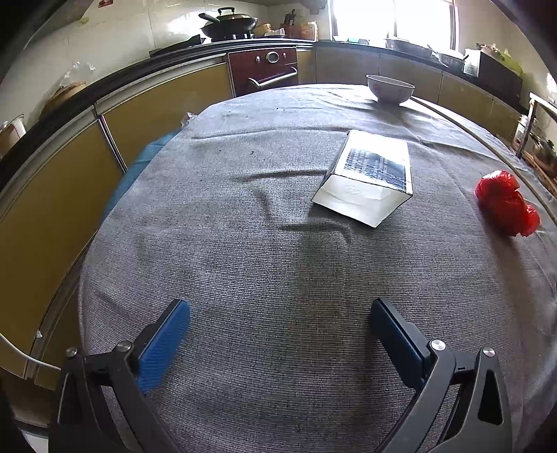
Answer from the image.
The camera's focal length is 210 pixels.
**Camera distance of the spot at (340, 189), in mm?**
approx. 138 mm

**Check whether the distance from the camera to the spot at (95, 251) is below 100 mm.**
no

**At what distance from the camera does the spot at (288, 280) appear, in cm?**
approx. 13.0 cm

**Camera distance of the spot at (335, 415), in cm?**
approx. 7.7 cm

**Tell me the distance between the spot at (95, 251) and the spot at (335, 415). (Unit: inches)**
approx. 9.3 in

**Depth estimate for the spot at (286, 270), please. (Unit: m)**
approx. 0.134 m

